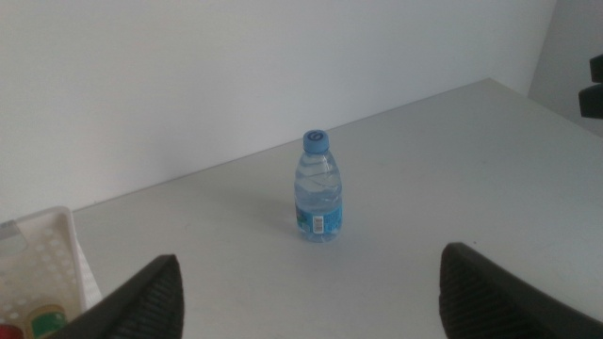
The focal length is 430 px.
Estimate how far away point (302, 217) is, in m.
0.575
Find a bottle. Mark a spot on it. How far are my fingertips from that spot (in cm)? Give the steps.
Where the fingertips would meet: at (315, 280), depth ≈ 11.9 cm
Bottle: at (317, 173), depth ≈ 53.0 cm
Forward = object depth - fingertip depth = 53.0 - 11.9 = 41.1 cm
Right of the fingertips ≈ 1.5 cm
Down from the fingertips ≈ -2.6 cm
Distance = √(forward² + right² + down²) = √(41.1² + 1.5² + (-2.6)²) = 41.2 cm
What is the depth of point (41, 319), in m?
0.488
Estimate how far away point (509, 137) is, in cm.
78.2
